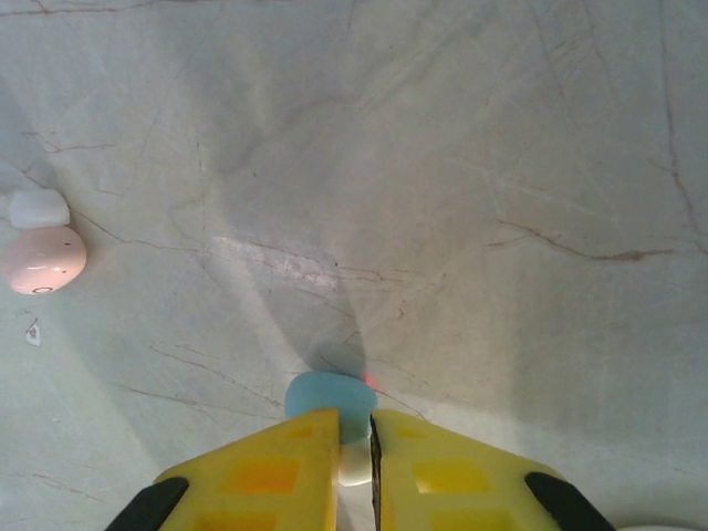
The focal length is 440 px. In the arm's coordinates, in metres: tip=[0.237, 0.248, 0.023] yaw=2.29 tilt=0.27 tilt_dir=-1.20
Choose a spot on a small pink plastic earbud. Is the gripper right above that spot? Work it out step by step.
Small pink plastic earbud: at (42, 257)
Spot straight below the gripper: (362, 412)
Offset right in the image ≈ -0.077 m
Offset up in the image ≈ 0.033 m
Image right, in the arm's axes = (cos(yaw), sin(yaw)) = (cos(2.29), sin(2.29)) = (-0.659, 0.752)
Image up, in the arm's axes = (-sin(yaw), cos(yaw)) = (-0.752, -0.659)
Move = offset right × image right + offset up × image up = -0.077 × (-0.659, 0.752) + 0.033 × (-0.752, -0.659) = (0.026, -0.080) m
New position = tip + move = (0.237, 0.248) + (0.026, -0.080) = (0.263, 0.168) m
Distance to move = √(0.026² + (-0.080)²) = 0.084 m
Lined up (within 0.02 m)? 0.084 ≥ 0.02, so no
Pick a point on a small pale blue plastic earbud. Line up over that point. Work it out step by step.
Small pale blue plastic earbud: at (330, 398)
Spot straight below the gripper: (362, 412)
Offset right in the image ≈ -0.009 m
Offset up in the image ≈ 0.001 m
Image right, in the arm's axes = (cos(yaw), sin(yaw)) = (cos(2.29), sin(2.29)) = (-0.659, 0.752)
Image up, in the arm's axes = (-sin(yaw), cos(yaw)) = (-0.752, -0.659)
Move = offset right × image right + offset up × image up = -0.009 × (-0.659, 0.752) + 0.001 × (-0.752, -0.659) = (0.005, -0.007) m
New position = tip + move = (0.237, 0.248) + (0.005, -0.007) = (0.242, 0.241) m
Distance to move = √(0.005² + (-0.007)²) = 0.009 m
Lined up before the move (within 0.02 m)? 0.009 < 0.02, so yes
